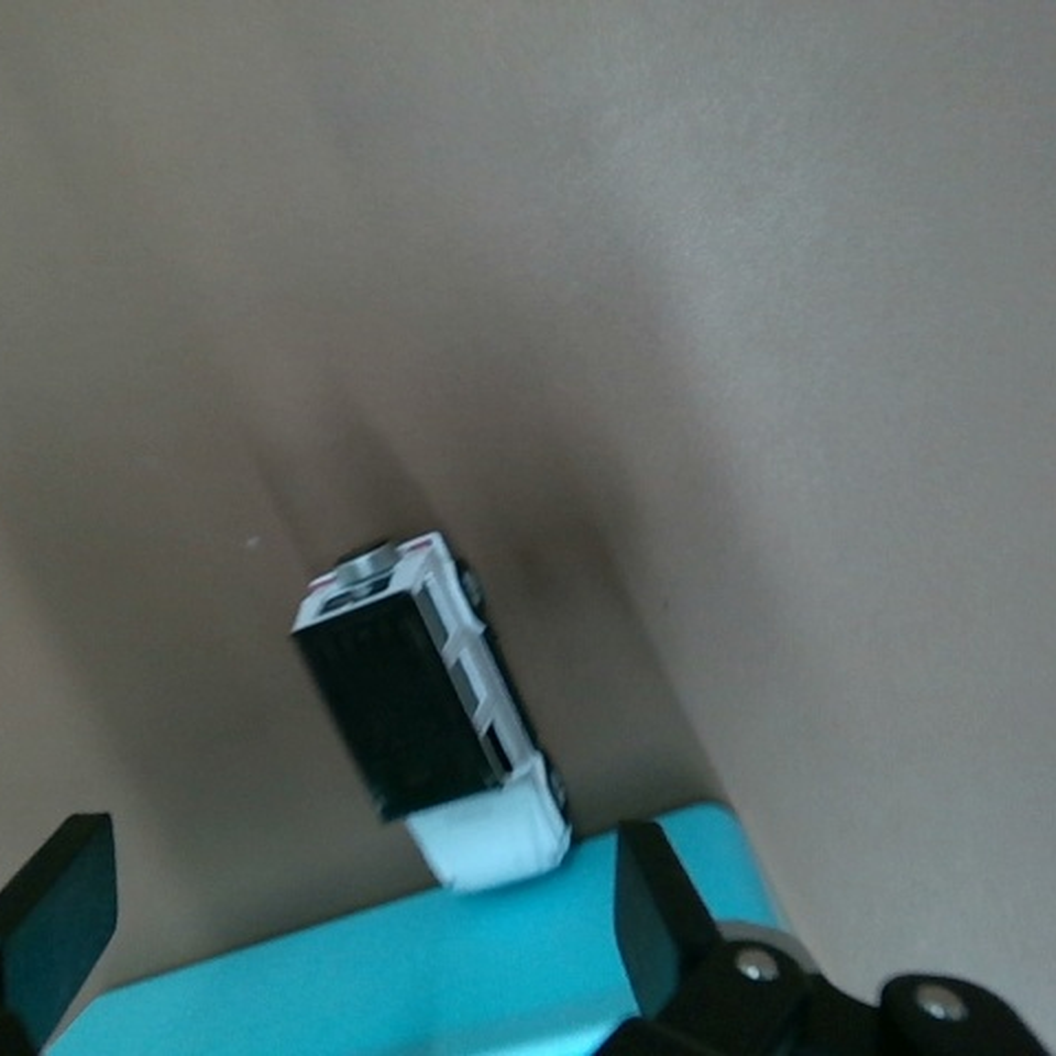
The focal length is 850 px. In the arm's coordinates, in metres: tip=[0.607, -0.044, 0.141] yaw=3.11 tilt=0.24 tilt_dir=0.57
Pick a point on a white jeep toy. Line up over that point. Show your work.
White jeep toy: at (432, 709)
Where the gripper would land: (450, 658)
Error right in the picture ~ -0.005 m
Error up in the picture ~ -0.015 m
Picture right, in the arm's axes = (cos(yaw), sin(yaw)) = (cos(3.11), sin(3.11)) = (-1.000, 0.032)
Picture up, in the arm's axes = (-sin(yaw), cos(yaw)) = (-0.032, -1.000)
Move = error right * picture right + error up * picture up = -0.005 * (-1.000, 0.032) + (-0.015) * (-0.032, -1.000) = (0.005, 0.015) m
New position = tip + move = (0.607, -0.044) + (0.005, 0.015) = (0.612, -0.029) m
Length of the move = sqrt(0.005**2 + 0.015**2) = 0.016 m
Already lined up (within 0.02 m)? 0.016 < 0.02, so yes
